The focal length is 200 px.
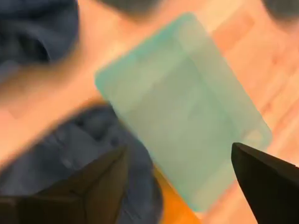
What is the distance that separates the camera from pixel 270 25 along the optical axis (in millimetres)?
421

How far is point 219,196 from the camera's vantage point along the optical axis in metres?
0.376

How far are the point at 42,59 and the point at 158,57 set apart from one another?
0.590ft

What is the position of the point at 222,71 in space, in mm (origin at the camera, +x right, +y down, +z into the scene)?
(143, -80, 388)

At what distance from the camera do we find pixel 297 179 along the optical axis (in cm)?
6.2

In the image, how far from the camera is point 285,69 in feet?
1.400

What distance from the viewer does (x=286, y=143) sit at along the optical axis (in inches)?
16.49

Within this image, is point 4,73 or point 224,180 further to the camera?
point 224,180

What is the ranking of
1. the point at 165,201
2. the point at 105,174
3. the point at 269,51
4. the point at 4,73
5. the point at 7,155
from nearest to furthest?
1. the point at 105,174
2. the point at 4,73
3. the point at 7,155
4. the point at 165,201
5. the point at 269,51

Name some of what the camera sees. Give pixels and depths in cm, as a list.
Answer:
- teal bin (182, 106): 36.5 cm
- blue hat (70, 155): 23.8 cm

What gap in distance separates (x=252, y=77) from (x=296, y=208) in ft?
1.294

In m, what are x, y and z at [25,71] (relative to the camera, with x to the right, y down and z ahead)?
(-0.184, -0.060, 0.307)

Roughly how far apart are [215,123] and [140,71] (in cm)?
17.2

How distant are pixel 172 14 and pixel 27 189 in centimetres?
34.8

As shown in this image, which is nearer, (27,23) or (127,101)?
(27,23)

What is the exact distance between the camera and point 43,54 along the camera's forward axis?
269 mm

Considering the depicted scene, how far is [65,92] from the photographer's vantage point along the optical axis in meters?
0.320

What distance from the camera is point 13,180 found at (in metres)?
0.236
